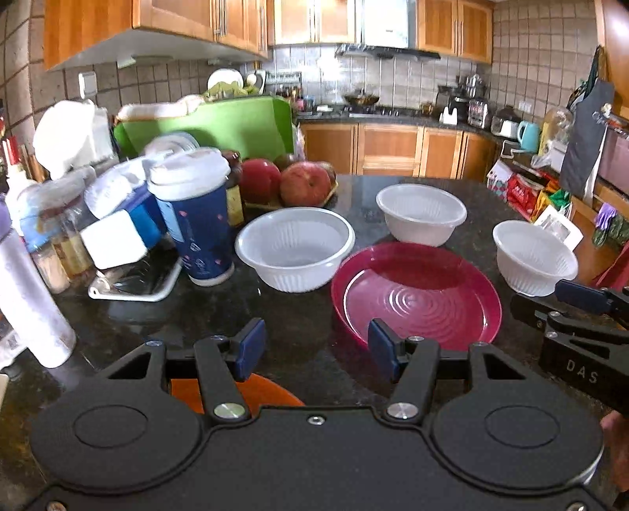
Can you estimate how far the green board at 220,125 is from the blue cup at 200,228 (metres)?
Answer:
Estimated: 0.356 metres.
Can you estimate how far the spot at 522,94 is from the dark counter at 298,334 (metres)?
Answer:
Estimated: 2.728 metres.
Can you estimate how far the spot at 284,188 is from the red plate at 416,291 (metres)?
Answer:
Estimated: 0.248 metres.
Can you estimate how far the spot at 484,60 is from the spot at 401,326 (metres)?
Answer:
Estimated: 3.069 metres.
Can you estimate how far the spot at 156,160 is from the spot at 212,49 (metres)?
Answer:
Estimated: 1.148 metres.
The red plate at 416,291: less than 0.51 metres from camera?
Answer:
Yes
